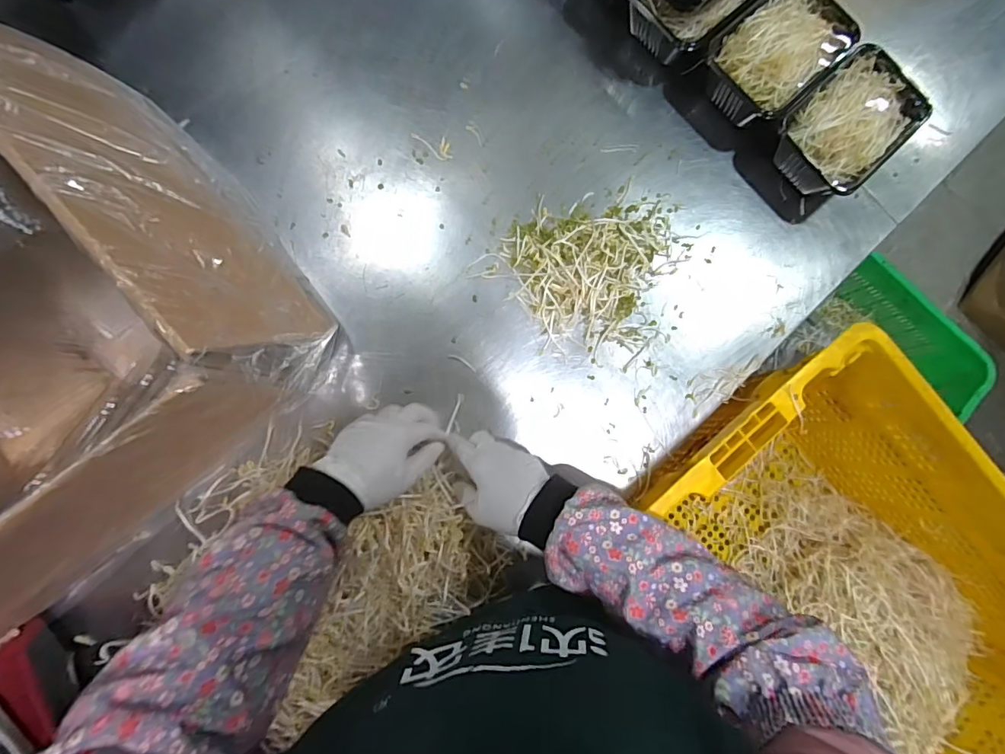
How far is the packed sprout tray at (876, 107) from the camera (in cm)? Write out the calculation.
Edge pixels: (787, 181), (901, 67)
Real span ≈ 20.0 cm
Span in pixels = √((901 - 787)² + (181 - 67)²) = 161 px
Focal length ≈ 490 px
Depth = focal length × real span / span in pixels = 490 × 20.0 / 161 = 60.9 cm
